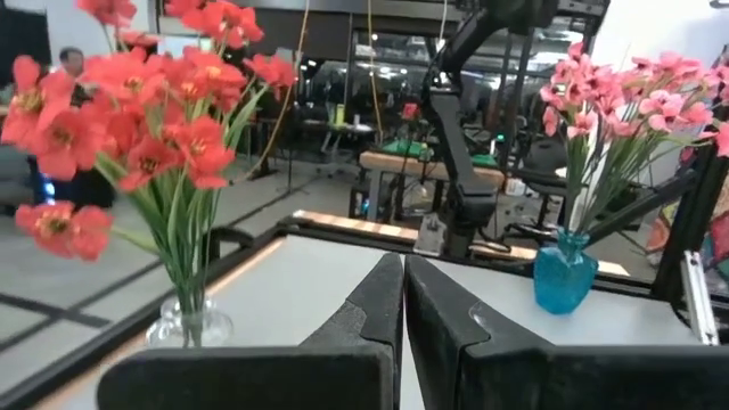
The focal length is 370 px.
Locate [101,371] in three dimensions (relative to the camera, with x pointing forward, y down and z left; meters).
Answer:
(0.374, 0.167, 0.273)

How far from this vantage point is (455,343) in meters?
0.061

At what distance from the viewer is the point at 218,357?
3.5 centimetres

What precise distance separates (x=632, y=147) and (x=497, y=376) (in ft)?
1.644

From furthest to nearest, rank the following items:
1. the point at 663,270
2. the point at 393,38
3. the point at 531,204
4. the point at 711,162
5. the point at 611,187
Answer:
1. the point at 393,38
2. the point at 531,204
3. the point at 663,270
4. the point at 711,162
5. the point at 611,187

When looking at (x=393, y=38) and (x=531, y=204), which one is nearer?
(x=531, y=204)

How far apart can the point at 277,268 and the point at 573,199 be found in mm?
479

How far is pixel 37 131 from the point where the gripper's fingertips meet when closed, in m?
0.161

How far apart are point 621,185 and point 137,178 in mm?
531

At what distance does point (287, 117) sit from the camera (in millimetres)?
4708

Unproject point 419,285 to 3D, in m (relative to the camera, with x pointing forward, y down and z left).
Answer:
(0.084, 0.017, -0.012)

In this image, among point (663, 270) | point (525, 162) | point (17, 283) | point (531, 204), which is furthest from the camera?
point (531, 204)

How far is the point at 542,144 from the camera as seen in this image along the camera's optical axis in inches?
123.20

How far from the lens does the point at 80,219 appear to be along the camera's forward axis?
0.541 ft

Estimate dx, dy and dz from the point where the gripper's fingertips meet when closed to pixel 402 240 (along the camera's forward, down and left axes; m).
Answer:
(0.673, 0.049, -0.063)

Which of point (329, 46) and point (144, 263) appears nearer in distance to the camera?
point (144, 263)

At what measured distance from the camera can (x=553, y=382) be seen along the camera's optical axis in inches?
1.41

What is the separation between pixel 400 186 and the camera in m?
2.869

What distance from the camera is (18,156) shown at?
2.978 m

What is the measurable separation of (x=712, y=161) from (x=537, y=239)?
3.128 metres

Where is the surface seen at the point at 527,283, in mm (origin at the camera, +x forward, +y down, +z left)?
(656, 133, -285)

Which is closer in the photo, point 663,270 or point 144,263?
point 663,270

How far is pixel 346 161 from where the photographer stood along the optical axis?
15.926 ft

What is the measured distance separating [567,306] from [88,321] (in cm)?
218.8

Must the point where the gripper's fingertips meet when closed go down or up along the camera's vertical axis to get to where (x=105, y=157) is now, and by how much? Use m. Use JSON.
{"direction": "up", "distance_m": 0.046}

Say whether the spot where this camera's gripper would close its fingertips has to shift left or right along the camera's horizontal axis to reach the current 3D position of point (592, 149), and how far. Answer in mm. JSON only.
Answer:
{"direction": "right", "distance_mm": 287}

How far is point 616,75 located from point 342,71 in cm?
441.8
